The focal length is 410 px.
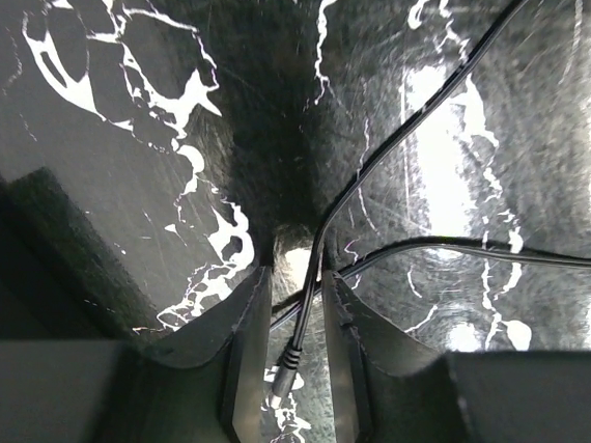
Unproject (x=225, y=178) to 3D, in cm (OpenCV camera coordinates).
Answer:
(-2.4, -1.4, 13.8)

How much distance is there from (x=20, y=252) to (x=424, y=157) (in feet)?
0.48

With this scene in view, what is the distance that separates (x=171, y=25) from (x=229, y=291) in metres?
0.09

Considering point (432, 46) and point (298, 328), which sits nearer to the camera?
point (432, 46)

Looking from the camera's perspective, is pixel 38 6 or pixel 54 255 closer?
pixel 38 6

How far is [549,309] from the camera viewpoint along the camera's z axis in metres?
0.16

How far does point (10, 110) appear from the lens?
130 millimetres

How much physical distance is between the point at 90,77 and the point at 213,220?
0.06 m

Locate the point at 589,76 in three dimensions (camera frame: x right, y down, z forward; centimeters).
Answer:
(8.8, -4.4, 11.9)

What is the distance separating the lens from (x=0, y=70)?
0.12m

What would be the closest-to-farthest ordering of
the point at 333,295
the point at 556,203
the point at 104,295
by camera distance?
the point at 333,295 → the point at 556,203 → the point at 104,295

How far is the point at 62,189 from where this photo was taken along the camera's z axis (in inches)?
5.58

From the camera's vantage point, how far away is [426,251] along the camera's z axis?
14.8cm

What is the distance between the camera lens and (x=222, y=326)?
88 mm

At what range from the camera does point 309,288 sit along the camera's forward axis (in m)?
0.16

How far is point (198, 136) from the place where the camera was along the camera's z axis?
5.17 inches

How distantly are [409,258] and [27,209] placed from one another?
14.0 cm

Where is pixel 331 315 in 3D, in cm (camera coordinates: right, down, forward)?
(1.0, 2.5, 10.8)

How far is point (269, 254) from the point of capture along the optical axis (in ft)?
0.49

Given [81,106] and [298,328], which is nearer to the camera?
[81,106]

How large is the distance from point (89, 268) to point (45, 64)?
0.242 ft

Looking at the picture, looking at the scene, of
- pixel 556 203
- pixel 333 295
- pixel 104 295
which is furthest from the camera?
pixel 104 295

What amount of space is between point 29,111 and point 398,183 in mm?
122
